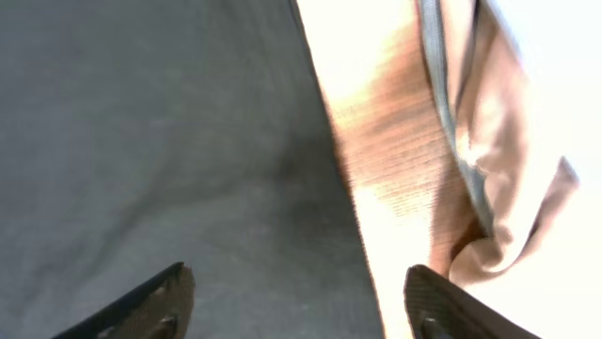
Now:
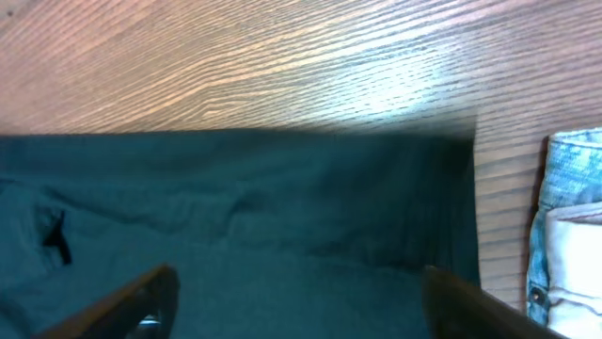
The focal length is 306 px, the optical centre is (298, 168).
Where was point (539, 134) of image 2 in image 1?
out of view
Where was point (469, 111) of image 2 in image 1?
out of view
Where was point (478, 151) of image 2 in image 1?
out of view
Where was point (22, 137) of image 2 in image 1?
out of view
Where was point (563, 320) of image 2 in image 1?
out of view
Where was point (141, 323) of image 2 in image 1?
on the gripper
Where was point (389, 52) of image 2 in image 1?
out of view
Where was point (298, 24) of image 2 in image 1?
out of view
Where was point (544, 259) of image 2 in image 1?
out of view
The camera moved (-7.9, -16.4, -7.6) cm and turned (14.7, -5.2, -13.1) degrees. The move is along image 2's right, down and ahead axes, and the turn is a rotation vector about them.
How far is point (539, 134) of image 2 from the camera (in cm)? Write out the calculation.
In image 1: out of view, so can't triangulate
Estimated depth ≈ 18.4 cm
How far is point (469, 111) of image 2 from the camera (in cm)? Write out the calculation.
In image 1: out of view, so can't triangulate
Estimated depth ≈ 19.6 cm
